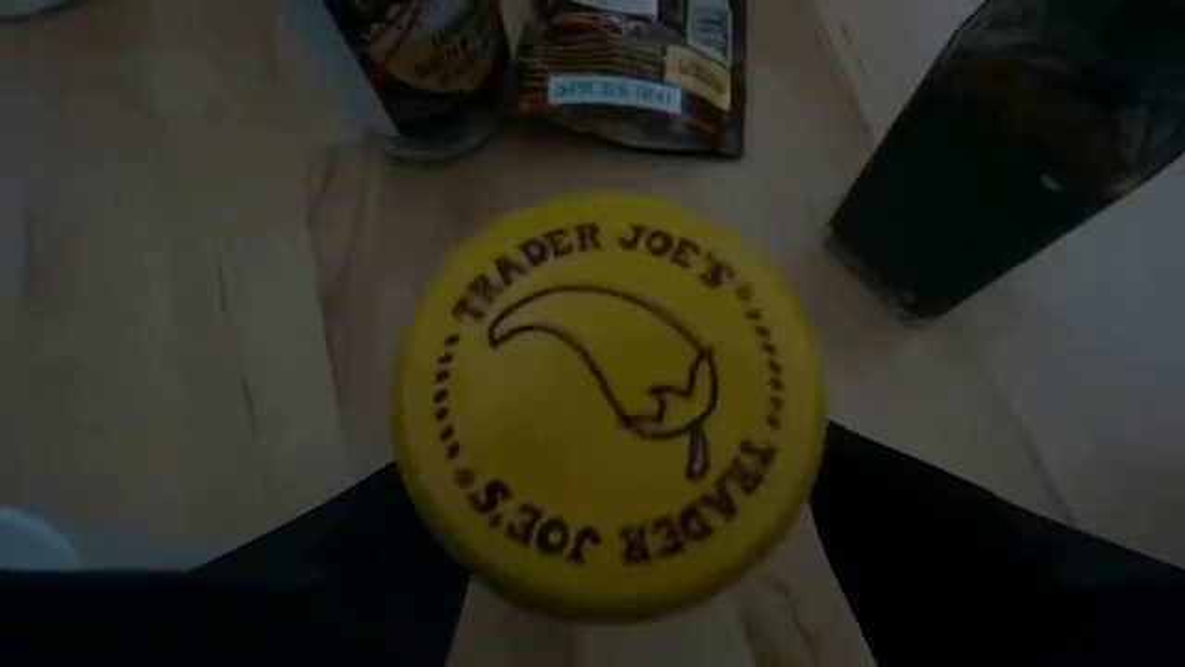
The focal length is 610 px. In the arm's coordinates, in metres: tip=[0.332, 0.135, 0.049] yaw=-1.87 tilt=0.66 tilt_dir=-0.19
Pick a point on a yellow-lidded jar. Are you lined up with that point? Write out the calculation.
Yellow-lidded jar: pixel (611, 401)
Going straight down, the gripper lands at: (655, 440)
Offset right in the picture: about -0.004 m
Offset up in the picture: about -0.002 m
Picture right, in the arm's axes = (cos(yaw), sin(yaw)) = (cos(-1.87), sin(-1.87)) = (-0.295, -0.956)
Picture up, in the arm's axes = (-sin(yaw), cos(yaw)) = (0.956, -0.295)
Move = offset right * picture right + offset up * picture up = -0.004 * (-0.295, -0.956) + (-0.002) * (0.956, -0.295) = (-0.001, 0.004) m
New position = tip + move = (0.332, 0.135) + (-0.001, 0.004) = (0.331, 0.139) m
Distance to move = sqrt((-0.001)^2 + 0.004^2) = 0.004 m
Lined up (within 0.02 m)? 0.004 < 0.02, so yes
